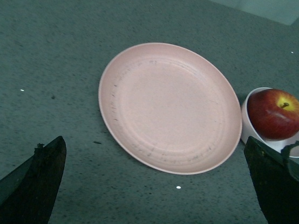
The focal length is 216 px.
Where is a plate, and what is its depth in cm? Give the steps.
Location: (169, 108)
Edge pixels: (108, 63), (231, 153)
Apparent size = sqrt((231 - 108)**2 + (153 - 63)**2) = 152 px
Physical size ~ 22.3 cm
Depth = focal length * physical size / apparent size = 216 * 22.3 / 152 = 31.7 cm
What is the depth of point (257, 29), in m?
0.54
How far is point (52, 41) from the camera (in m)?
0.37
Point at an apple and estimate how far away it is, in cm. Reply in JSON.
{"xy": [275, 113], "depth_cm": 30.5}
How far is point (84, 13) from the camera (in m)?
0.42
